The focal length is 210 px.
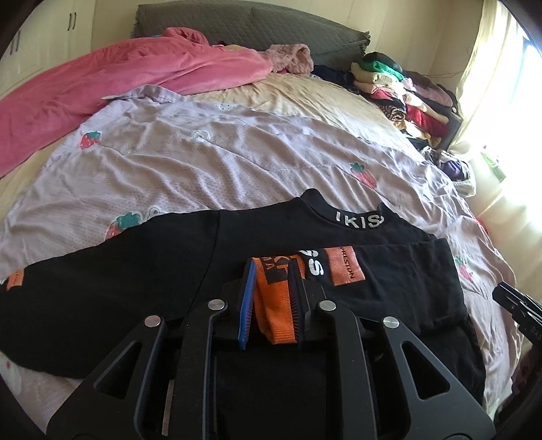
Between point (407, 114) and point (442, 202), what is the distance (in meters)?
1.30

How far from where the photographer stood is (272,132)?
392 millimetres

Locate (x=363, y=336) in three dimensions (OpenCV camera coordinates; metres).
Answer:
(0.036, 0.047, 0.064)

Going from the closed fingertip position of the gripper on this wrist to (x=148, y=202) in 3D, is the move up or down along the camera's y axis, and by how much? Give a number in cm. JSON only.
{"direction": "up", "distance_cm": 5.1}

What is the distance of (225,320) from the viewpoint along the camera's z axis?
0.240 feet

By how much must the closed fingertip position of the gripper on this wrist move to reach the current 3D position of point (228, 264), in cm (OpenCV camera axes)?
(-3.9, 1.1, 5.7)

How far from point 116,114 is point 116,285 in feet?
1.53

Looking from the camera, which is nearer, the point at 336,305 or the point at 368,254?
the point at 336,305

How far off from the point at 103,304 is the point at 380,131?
0.95 m

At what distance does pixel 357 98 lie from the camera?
111.2 centimetres

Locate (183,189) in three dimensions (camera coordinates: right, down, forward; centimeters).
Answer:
(-10.9, -3.3, 24.4)

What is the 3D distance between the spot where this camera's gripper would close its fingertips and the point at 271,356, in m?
0.08

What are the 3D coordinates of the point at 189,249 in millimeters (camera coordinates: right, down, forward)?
(-76, 31, 183)

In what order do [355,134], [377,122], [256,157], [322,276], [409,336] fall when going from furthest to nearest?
[377,122] → [355,134] → [256,157] → [322,276] → [409,336]

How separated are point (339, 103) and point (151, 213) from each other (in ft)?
3.22

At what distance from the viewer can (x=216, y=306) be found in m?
0.08

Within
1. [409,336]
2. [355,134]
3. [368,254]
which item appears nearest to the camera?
[409,336]

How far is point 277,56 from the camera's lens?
112.3cm

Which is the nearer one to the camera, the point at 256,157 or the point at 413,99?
the point at 256,157

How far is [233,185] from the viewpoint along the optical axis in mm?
270

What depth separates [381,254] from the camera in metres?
0.24

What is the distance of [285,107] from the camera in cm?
61.0

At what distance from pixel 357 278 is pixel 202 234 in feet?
0.56

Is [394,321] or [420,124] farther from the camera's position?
[420,124]

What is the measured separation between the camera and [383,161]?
0.45 metres

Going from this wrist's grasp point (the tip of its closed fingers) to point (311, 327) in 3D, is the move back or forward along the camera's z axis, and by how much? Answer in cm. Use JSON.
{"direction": "back", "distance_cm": 6.1}

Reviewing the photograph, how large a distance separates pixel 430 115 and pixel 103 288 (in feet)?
6.58
